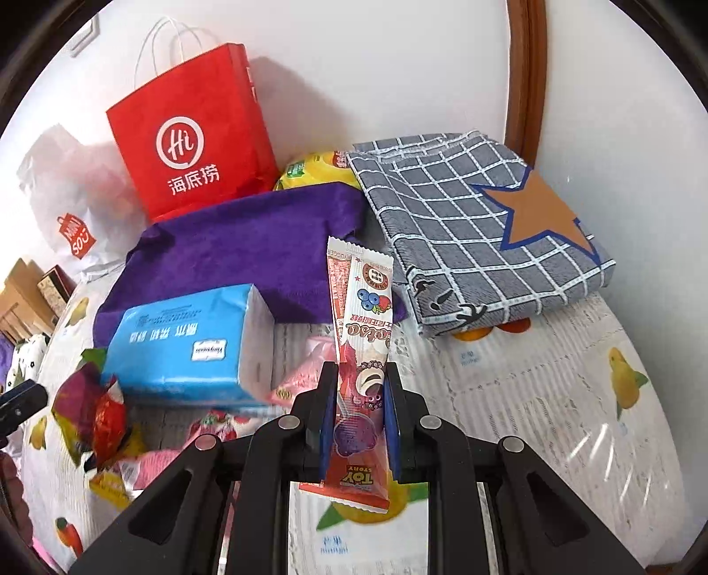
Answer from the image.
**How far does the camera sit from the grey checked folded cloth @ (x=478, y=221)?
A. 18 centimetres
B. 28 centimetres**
B

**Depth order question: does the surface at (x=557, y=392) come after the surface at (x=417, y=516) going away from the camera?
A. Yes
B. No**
A

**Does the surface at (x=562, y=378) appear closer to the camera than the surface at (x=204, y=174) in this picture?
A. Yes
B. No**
A

